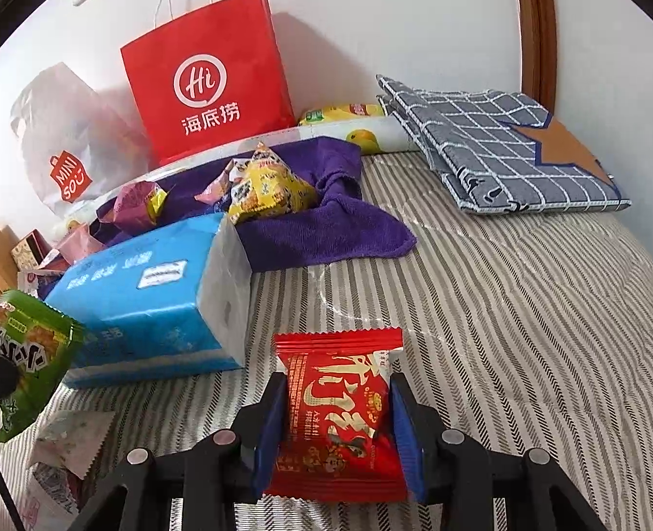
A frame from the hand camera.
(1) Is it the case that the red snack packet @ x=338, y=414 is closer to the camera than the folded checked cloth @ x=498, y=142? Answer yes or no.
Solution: Yes.
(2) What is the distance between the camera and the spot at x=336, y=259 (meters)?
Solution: The depth is 0.208 m.
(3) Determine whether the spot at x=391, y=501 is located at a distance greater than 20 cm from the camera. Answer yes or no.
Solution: No.
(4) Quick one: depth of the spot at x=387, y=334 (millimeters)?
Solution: The camera is 123 mm from the spot at x=387, y=334.
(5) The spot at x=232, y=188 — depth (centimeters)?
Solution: Around 24.3 cm.
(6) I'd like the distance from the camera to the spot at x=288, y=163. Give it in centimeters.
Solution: 35.2 cm, roughly.
